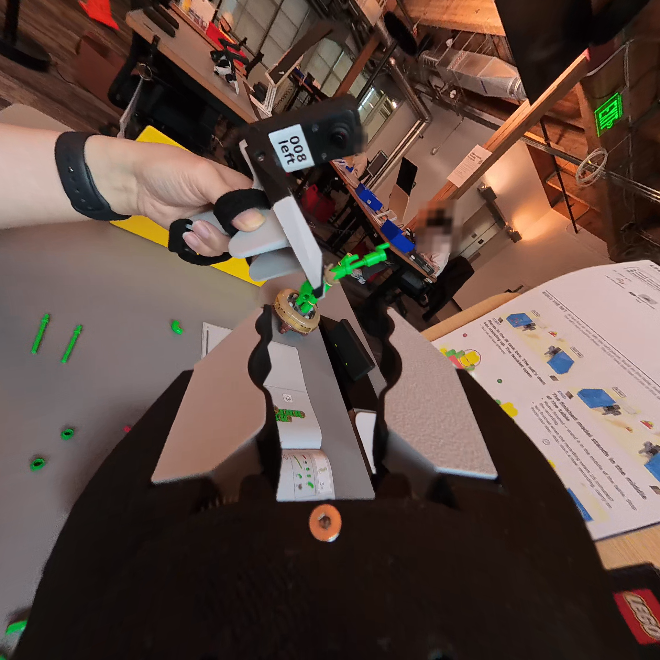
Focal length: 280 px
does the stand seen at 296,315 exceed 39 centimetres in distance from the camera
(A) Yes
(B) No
A
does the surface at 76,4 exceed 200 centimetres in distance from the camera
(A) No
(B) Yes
B
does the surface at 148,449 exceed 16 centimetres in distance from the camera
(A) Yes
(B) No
B
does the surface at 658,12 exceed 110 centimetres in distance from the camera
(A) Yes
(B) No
A
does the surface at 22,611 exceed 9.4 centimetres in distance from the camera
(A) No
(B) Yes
B
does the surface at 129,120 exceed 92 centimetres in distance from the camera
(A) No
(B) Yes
B
